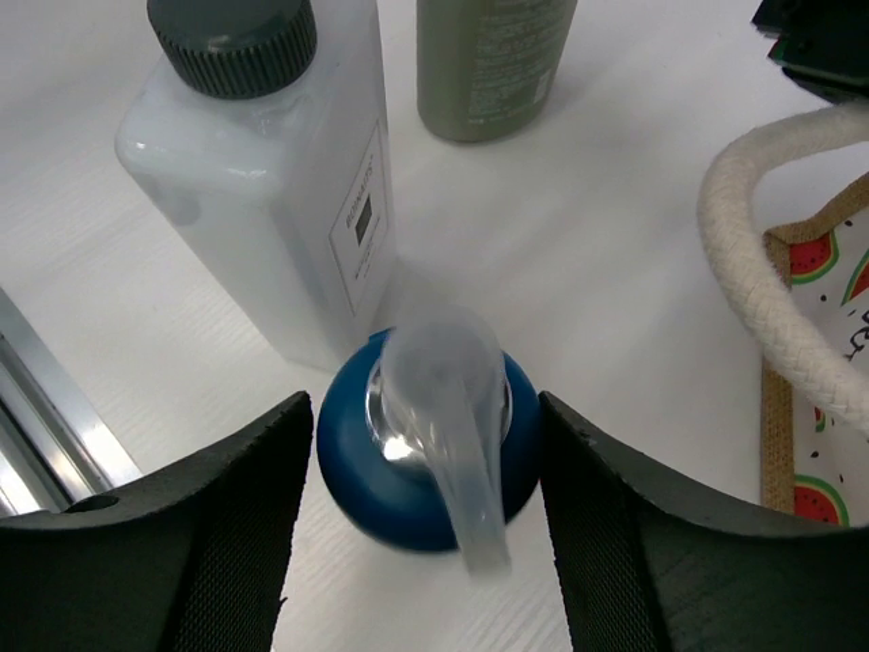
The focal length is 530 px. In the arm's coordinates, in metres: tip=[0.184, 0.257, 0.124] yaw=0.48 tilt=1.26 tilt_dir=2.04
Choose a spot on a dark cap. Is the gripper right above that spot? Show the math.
Dark cap: pixel (242, 52)
Spot straight below the gripper: (421, 402)
Error right in the image ≈ -0.040 m
Error up in the image ≈ 0.061 m
Image right, in the arm's axes = (cos(yaw), sin(yaw)) = (cos(0.48), sin(0.48)) = (0.887, 0.462)
Image up, in the arm's axes = (-sin(yaw), cos(yaw)) = (-0.462, 0.887)
Move = error right × image right + error up × image up = -0.040 × (0.887, 0.462) + 0.061 × (-0.462, 0.887) = (-0.064, 0.036) m
New position = tip + move = (0.184, 0.257) + (-0.064, 0.036) = (0.120, 0.293) m
Distance to move = √((-0.064)² + 0.036²) = 0.073 m
Lined up (within 0.02 m)? 0.073 ≥ 0.02, so no
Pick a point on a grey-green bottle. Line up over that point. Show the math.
Grey-green bottle: pixel (488, 60)
Spot straight below the gripper: (421, 402)
Error right in the image ≈ 0.032 m
Error up in the image ≈ 0.183 m
Image right, in the arm's axes = (cos(yaw), sin(yaw)) = (cos(0.48), sin(0.48)) = (0.887, 0.462)
Image up, in the arm's axes = (-sin(yaw), cos(yaw)) = (-0.462, 0.887)
Move = error right × image right + error up × image up = 0.032 × (0.887, 0.462) + 0.183 × (-0.462, 0.887) = (-0.056, 0.177) m
New position = tip + move = (0.184, 0.257) + (-0.056, 0.177) = (0.128, 0.434) m
Distance to move = √((-0.056)² + 0.177²) = 0.186 m
Lined up before moving (within 0.02 m)? 0.186 ≥ 0.02, so no
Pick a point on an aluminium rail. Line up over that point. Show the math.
Aluminium rail: pixel (42, 433)
Spot straight below the gripper: (421, 402)
Error right in the image ≈ -0.183 m
Error up in the image ≈ 0.012 m (measured parallel to the ground, though from here the point appears below the landing spot)
Image right, in the arm's axes = (cos(yaw), sin(yaw)) = (cos(0.48), sin(0.48)) = (0.887, 0.462)
Image up, in the arm's axes = (-sin(yaw), cos(yaw)) = (-0.462, 0.887)
Move = error right × image right + error up × image up = -0.183 × (0.887, 0.462) + 0.012 × (-0.462, 0.887) = (-0.168, -0.074) m
New position = tip + move = (0.184, 0.257) + (-0.168, -0.074) = (0.016, 0.183) m
Distance to move = √((-0.168)² + (-0.074)²) = 0.184 m
Lined up before moving (within 0.02 m)? 0.184 ≥ 0.02, so no
